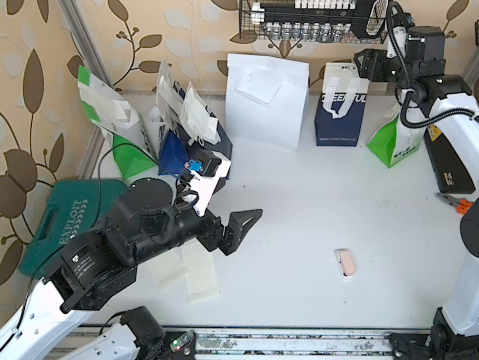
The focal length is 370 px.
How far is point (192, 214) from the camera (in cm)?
53.8
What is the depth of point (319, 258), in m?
0.875
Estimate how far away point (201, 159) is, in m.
0.520
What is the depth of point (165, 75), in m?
0.942
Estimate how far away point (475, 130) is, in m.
0.563
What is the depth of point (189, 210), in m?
0.540
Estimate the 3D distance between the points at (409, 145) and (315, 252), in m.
0.399
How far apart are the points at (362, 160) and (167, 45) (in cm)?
68.6
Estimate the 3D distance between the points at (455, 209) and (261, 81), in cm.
61.2
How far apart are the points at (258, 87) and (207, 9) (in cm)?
26.1
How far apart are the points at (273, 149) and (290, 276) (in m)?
0.371
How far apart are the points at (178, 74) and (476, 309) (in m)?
0.992
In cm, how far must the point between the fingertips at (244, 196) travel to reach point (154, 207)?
21.5
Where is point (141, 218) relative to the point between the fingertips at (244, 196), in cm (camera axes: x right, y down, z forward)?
-11.6, -0.8, -18.6
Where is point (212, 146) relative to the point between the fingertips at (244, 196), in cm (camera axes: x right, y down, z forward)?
-9.5, -7.3, 30.2
